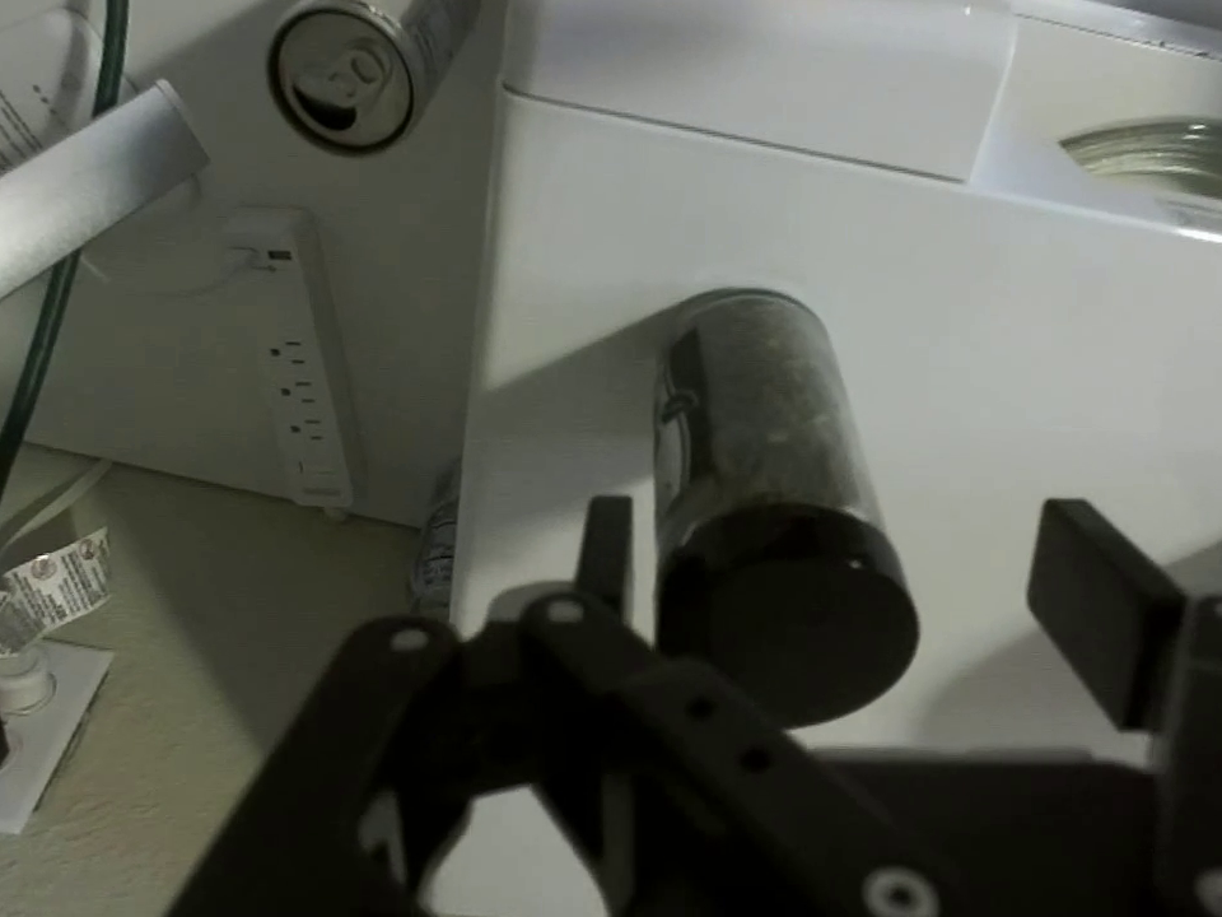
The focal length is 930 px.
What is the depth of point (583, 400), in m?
0.232
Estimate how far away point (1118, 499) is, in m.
0.255
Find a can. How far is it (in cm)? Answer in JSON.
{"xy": [782, 600], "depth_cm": 15.0}
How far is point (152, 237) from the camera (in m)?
0.530
